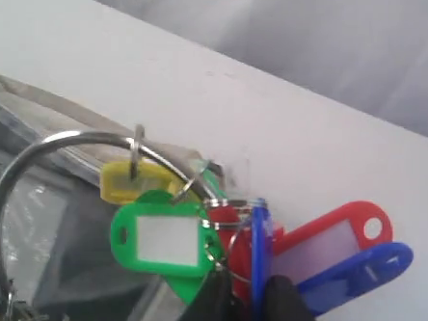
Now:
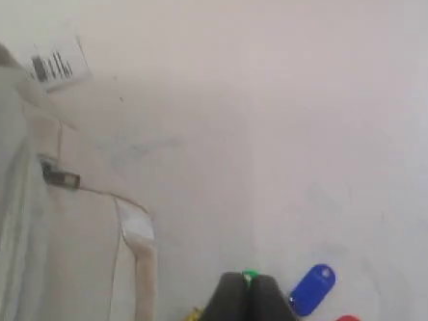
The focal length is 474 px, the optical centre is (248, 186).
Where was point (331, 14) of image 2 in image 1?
out of view
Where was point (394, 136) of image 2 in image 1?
out of view
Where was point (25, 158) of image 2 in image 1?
hidden
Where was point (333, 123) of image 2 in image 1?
[421, 296]
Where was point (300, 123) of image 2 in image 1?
[396, 286]
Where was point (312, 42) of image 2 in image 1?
[422, 226]
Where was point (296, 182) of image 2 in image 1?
out of view
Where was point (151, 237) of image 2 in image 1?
out of view
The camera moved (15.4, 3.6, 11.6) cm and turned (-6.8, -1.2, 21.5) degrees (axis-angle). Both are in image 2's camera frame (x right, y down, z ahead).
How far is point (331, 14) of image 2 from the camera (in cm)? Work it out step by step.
Match in image 1: out of view, so can't triangulate
Estimated depth ≈ 47.5 cm
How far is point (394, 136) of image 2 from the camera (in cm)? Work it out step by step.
Match in image 1: out of view, so can't triangulate
Estimated depth ≈ 43.5 cm
